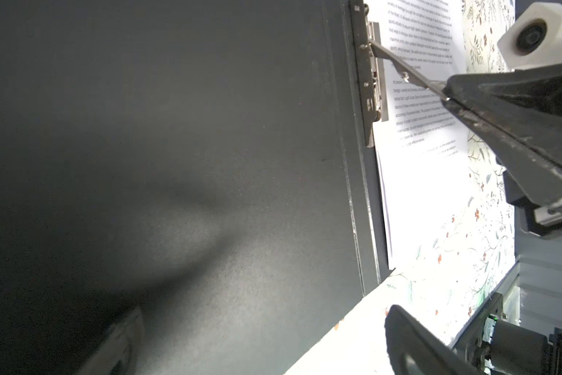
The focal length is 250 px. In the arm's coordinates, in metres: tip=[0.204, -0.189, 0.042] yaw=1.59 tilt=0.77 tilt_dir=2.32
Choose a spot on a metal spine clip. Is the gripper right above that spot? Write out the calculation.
Metal spine clip: pixel (373, 84)
Going straight down, the gripper lands at: (224, 293)
Offset right in the picture ≈ 0.116 m
Offset up in the picture ≈ 0.116 m
Picture right, in the arm's axes = (cos(yaw), sin(yaw)) = (cos(1.59), sin(1.59)) = (-0.019, 1.000)
Picture up, in the arm's axes = (-sin(yaw), cos(yaw)) = (-1.000, -0.019)
Move = offset right × picture right + offset up × picture up = 0.116 × (-0.019, 1.000) + 0.116 × (-1.000, -0.019) = (-0.118, 0.114) m
Goal = tip + move = (0.204, -0.189) + (-0.118, 0.114) = (0.086, -0.075) m
Length of the move = √((-0.118)² + 0.114²) = 0.164 m
Lined up (within 0.02 m)? 0.164 ≥ 0.02, so no
